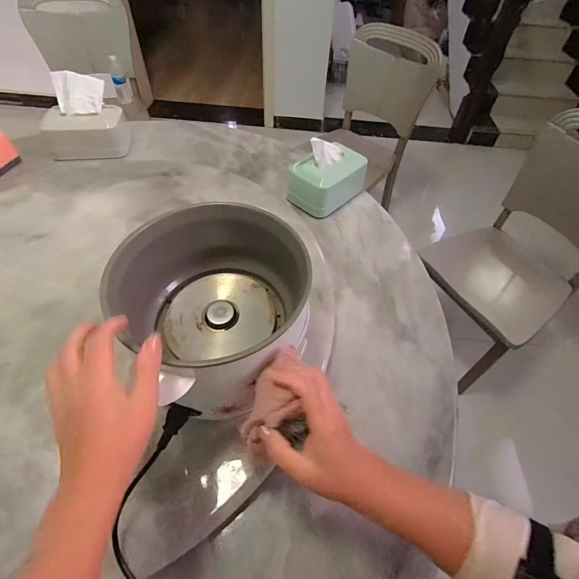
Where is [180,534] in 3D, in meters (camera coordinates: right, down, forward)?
(-0.120, 0.267, 0.443)

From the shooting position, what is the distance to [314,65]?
1.891 meters

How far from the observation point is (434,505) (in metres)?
0.334

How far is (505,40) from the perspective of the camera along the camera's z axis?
1794 mm

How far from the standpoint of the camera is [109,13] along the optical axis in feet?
4.538

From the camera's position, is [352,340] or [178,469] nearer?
[178,469]

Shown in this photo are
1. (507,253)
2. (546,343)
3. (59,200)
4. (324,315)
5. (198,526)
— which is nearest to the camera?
(198,526)

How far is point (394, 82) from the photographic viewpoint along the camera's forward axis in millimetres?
1283

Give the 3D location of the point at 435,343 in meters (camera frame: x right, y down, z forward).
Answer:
(0.255, 0.087, 0.613)

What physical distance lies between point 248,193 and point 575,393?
1.607 meters

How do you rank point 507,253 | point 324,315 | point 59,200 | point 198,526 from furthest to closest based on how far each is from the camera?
point 507,253 > point 59,200 > point 324,315 > point 198,526

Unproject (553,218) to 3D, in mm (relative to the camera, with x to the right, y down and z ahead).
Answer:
(932, -259, 1158)

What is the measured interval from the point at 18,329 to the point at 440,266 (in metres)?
1.564

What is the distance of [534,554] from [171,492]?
36.7 centimetres

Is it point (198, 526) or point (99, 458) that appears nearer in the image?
point (99, 458)

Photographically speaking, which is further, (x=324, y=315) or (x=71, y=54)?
(x=71, y=54)

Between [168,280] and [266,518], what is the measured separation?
319 millimetres

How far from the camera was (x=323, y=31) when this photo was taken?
1.744 metres

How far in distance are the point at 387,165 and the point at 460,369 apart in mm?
908

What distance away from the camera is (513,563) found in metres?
0.310

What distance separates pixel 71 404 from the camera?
27.8 cm

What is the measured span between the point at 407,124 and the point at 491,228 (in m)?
0.538

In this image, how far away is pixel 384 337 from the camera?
623 mm
